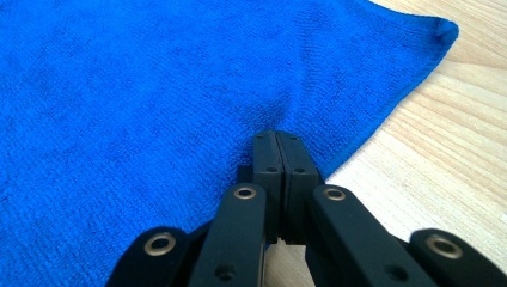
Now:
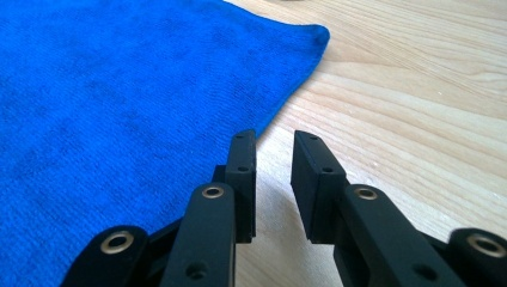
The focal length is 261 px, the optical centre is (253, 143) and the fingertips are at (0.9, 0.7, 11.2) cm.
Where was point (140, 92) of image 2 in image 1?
[229, 70]
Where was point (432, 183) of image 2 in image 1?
out of view
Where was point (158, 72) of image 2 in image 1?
[247, 51]
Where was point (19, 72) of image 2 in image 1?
[98, 36]
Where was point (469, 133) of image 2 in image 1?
out of view
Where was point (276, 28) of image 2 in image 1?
[381, 14]
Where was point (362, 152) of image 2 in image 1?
[494, 179]
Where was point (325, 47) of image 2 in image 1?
[449, 47]
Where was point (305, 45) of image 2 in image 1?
[418, 41]
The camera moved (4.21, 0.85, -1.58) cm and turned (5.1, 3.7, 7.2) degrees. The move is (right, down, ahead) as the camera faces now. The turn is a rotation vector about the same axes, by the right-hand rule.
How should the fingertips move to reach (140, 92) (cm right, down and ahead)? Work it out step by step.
Match in image 1: (229, 70)
Lens distortion: small
With the camera's turn undone = (229, 70) rotated by (-5.1, -3.7, -7.2) degrees = (205, 98)
Parallax in x = 205 − 140 = 65 px
Pixels from centre = 205 − 253 = -48 px
Depth = (focal length × move right − pixels from centre × move ahead) / parallax = (261 × 4.21 − (-48) × (-1.58)) / 65 = (1098.81 − 75.84) / 65 = 1022.97 / 65 = 15.7 cm
Right of the camera = (x − centre x) × depth / focal length = (140 − 253) × 15.7 / 261 = -6.8 cm
Down from the camera = (y − centre y) × depth / focal length = (92 − 143) × 15.7 / 261 = -3.1 cm
From the fingertips = (right, down, depth) − fingertips = (-6.8, -3.1, 15.7) − (0.9, 0.7, 11.2) = (-7.7, -3.8, 4.5) cm
Between the fingers? no
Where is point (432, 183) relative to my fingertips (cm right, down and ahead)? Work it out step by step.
Match in image 1: out of view, so can't triangulate
Estimated depth ≈ 12.1 cm
Right of the camera = (x − centre x) × depth / focal length = (432 − 253) × 12.1 / 261 = 8.3 cm
Down from the camera = (y − centre y) × depth / focal length = (183 − 143) × 12.1 / 261 = 1.9 cm
From the fingertips = (right, down, depth) − fingertips = (8.3, 1.9, 12.1) − (0.9, 0.7, 11.2) = (7.4, 1.2, 0.9) cm
Between the fingers? no
